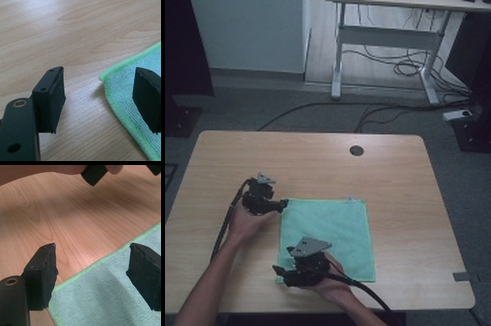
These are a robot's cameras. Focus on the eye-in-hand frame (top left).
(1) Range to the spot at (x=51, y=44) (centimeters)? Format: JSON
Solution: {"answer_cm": 15}
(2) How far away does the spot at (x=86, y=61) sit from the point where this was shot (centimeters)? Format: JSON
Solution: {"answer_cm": 14}
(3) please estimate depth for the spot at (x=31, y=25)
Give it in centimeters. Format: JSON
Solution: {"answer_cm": 16}
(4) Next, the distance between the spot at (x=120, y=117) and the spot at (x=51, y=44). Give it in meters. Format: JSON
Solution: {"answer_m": 0.10}
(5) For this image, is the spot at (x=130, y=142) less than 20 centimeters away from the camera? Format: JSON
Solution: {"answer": true}
